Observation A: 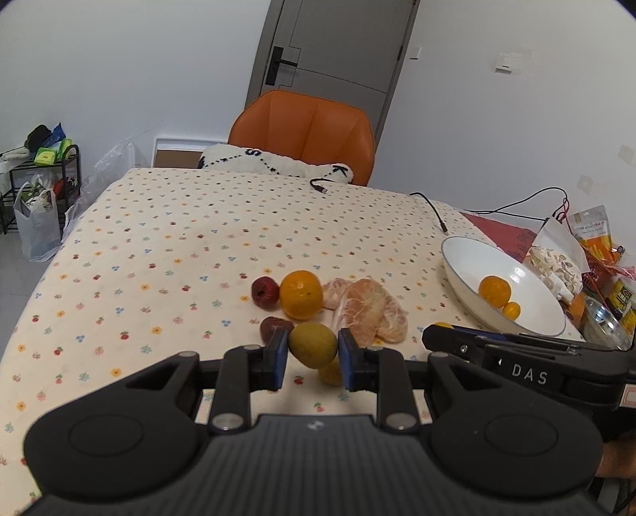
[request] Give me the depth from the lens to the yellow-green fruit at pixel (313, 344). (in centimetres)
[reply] 14.2
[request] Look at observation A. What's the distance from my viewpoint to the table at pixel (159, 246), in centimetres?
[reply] 27.8
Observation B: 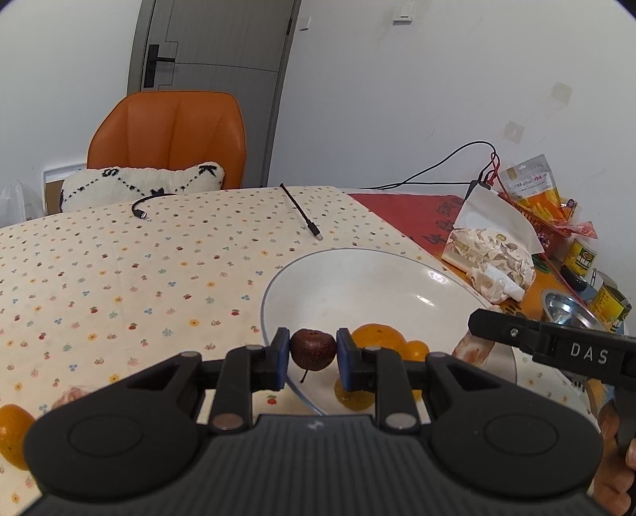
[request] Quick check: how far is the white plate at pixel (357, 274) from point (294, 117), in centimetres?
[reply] 146.3
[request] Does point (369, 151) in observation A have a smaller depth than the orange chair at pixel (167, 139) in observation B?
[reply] No
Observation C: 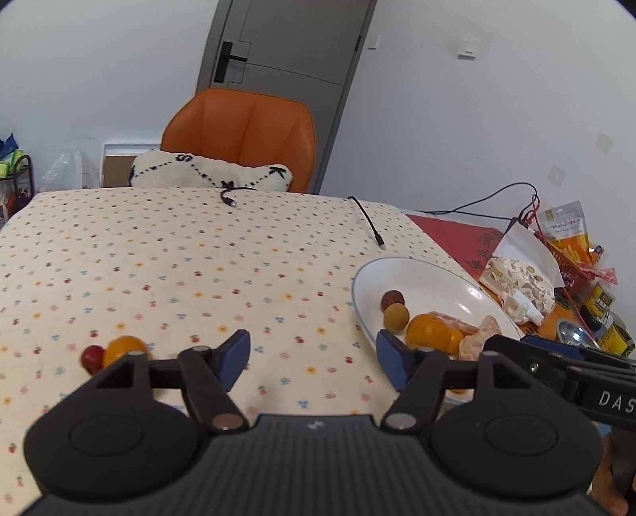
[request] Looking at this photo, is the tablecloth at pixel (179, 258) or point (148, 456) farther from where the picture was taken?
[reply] tablecloth at pixel (179, 258)
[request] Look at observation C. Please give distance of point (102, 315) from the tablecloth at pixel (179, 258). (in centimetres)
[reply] 11.2
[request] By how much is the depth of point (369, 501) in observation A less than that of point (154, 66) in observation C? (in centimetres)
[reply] 106.4
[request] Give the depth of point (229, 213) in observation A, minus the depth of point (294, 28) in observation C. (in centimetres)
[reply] -86.8
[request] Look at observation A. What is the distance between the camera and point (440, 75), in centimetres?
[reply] 123.8
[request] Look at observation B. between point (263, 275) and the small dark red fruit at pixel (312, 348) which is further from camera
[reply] point (263, 275)
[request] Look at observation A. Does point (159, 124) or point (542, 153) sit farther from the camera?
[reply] point (159, 124)
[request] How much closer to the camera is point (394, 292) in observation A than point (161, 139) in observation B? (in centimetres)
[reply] 40.1
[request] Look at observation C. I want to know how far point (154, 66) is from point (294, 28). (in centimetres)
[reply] 78.0
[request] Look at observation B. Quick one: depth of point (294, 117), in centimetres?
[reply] 148.4
